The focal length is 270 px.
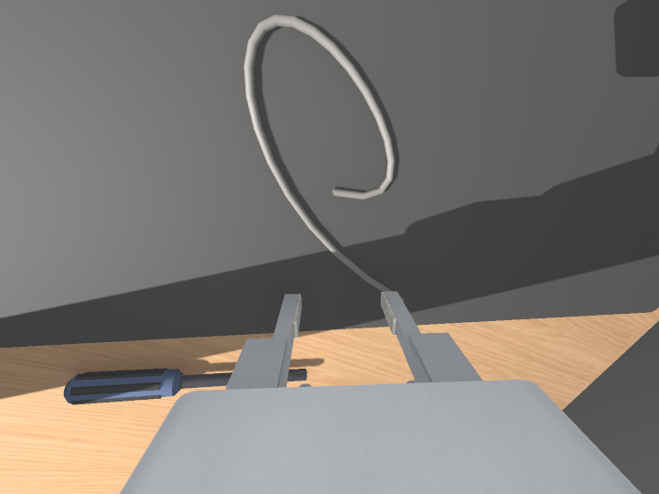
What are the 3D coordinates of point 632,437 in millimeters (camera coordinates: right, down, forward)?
(398, 250, 358)

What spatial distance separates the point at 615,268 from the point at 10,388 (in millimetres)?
451

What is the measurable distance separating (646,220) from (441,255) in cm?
17.7

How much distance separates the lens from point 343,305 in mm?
191

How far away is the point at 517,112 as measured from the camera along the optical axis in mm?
158

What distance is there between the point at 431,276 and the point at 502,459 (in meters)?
0.14

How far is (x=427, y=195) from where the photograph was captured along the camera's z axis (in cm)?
16.9

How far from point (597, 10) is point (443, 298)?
0.18 metres

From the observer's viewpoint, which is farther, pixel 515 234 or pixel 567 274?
pixel 567 274

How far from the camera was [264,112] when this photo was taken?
133mm

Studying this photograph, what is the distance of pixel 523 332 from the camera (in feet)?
0.81

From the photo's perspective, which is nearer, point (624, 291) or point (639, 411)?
point (624, 291)

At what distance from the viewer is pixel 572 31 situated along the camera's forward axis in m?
0.14

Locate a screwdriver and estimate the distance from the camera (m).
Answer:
(144, 384), 0.168 m

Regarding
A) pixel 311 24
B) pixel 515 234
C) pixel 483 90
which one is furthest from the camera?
pixel 515 234

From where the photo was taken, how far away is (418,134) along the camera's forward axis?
0.15 metres

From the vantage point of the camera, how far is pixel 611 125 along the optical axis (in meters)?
0.17

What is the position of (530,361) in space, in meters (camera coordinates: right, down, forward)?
(0.197, 0.112, 0.267)
